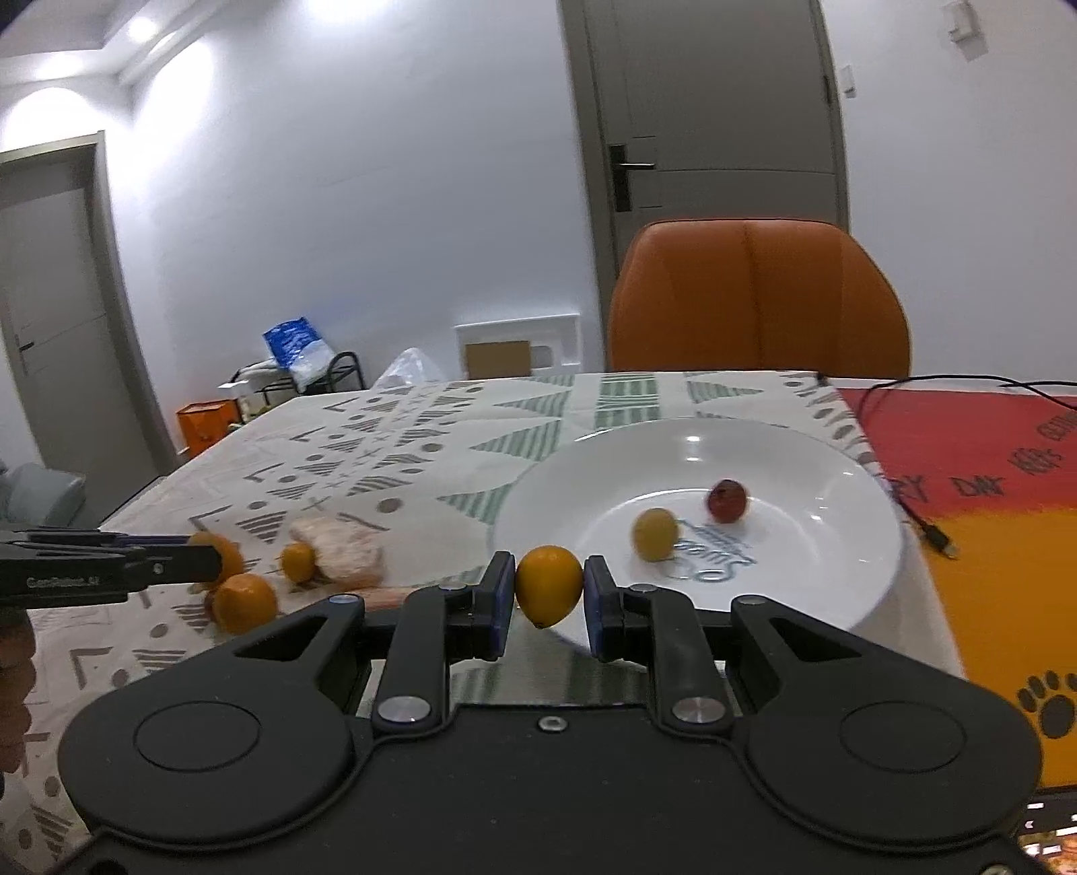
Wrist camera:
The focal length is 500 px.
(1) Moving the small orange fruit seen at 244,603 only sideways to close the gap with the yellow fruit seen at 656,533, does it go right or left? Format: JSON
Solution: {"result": "right"}
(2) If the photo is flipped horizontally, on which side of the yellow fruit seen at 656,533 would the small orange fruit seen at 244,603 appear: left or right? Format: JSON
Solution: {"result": "right"}
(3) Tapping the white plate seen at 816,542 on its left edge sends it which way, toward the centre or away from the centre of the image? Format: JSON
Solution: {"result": "away from the centre"}
